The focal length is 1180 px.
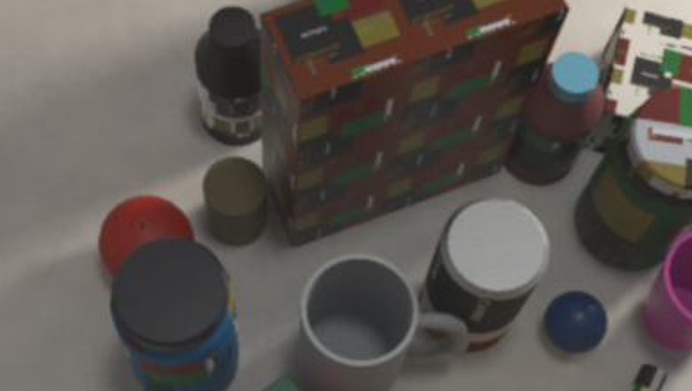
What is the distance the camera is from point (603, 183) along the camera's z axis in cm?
77.0

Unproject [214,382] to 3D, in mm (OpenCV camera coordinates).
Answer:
(-83, 119, 738)

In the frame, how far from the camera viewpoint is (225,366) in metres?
0.730

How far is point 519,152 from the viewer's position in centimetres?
82.7

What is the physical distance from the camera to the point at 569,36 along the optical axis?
90.9 cm

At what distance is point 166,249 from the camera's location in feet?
2.191

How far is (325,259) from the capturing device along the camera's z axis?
0.824 meters

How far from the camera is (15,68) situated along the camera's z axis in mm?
870

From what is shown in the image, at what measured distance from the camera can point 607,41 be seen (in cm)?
90.9

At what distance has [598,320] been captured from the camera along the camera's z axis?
2.546ft
